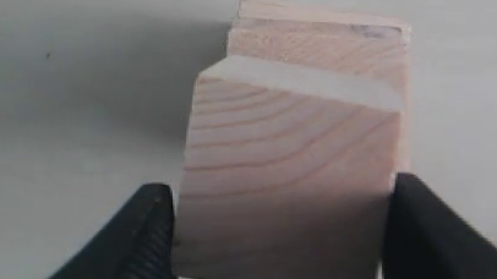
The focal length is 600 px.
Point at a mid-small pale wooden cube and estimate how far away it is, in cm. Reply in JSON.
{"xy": [289, 151], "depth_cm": 11.4}
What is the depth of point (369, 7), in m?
0.362
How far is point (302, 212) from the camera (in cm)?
11.3
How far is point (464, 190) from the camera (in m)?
0.351
